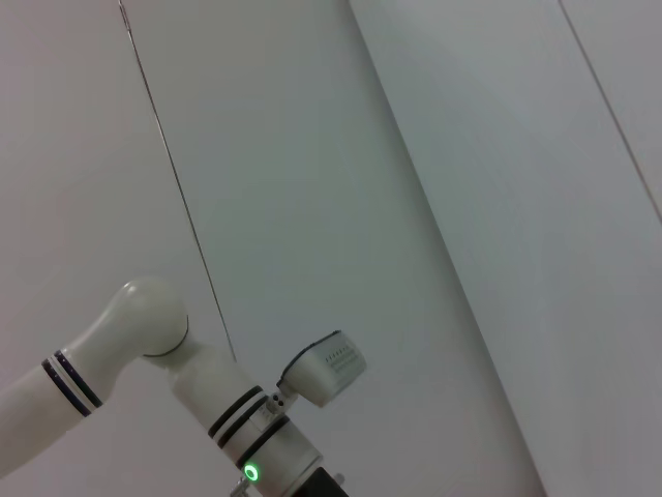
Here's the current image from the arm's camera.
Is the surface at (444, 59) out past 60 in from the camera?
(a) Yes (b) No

b

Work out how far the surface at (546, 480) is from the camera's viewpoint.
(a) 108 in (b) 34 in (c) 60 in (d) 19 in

b

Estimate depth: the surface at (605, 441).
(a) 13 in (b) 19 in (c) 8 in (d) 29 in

d

